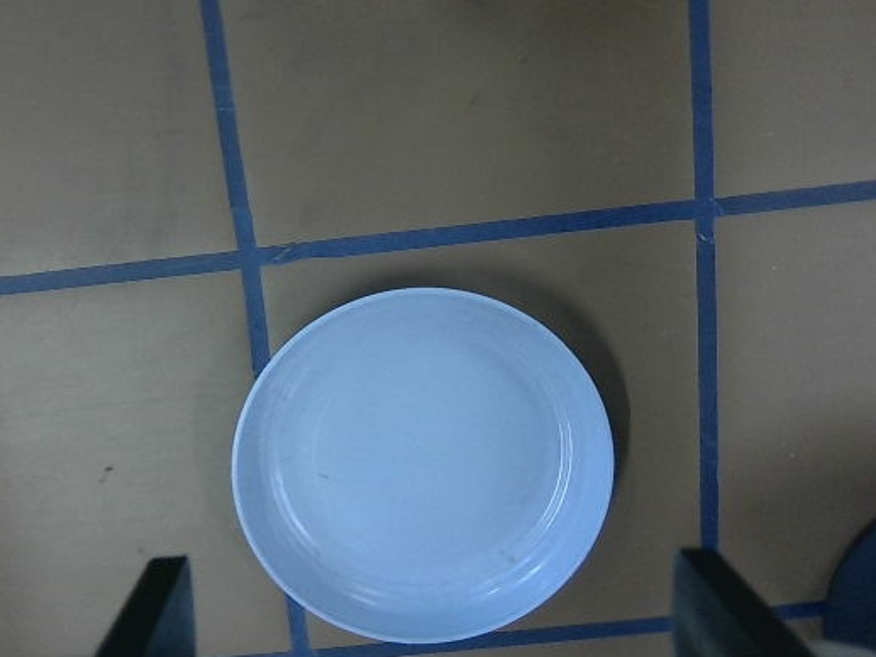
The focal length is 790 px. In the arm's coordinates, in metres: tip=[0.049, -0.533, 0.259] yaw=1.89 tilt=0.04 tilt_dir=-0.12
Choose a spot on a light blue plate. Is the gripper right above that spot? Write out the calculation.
Light blue plate: at (424, 468)
Where the gripper would land: (401, 328)
Error right in the picture ≈ 0.012 m
Error up in the picture ≈ -0.080 m
Picture right, in the arm's axes = (cos(yaw), sin(yaw)) = (cos(1.89), sin(1.89)) = (-0.314, 0.949)
Picture up, in the arm's axes = (-sin(yaw), cos(yaw)) = (-0.949, -0.314)
Move = error right × picture right + error up × picture up = 0.012 × (-0.314, 0.949) + (-0.080) × (-0.949, -0.314) = (0.072, 0.037) m
Target = tip + move = (0.049, -0.533) + (0.072, 0.037) = (0.121, -0.496) m
Length of the move = √(0.072² + 0.037²) = 0.081 m
Lined up (within 0.02 m)? 0.081 ≥ 0.02, so no
